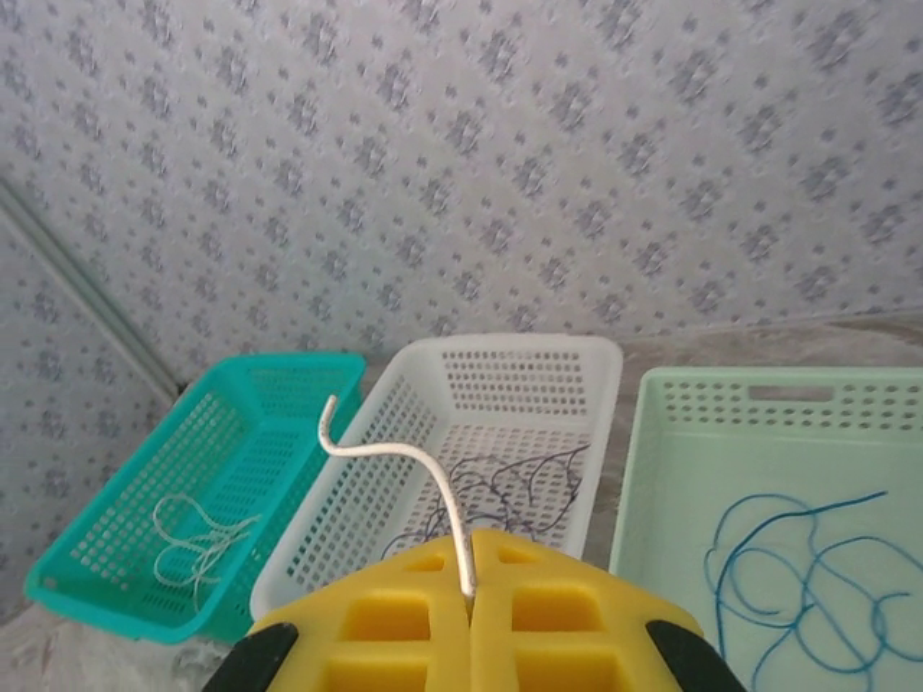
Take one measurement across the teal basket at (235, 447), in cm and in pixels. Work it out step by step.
Real span ≈ 36.1 cm
Edges: (122, 635), (261, 354)
Span in the image = sqrt((261 - 122)^2 + (635 - 354)^2) = 313 px
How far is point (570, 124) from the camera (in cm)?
57.8
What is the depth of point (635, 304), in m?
0.706
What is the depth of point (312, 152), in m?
0.659
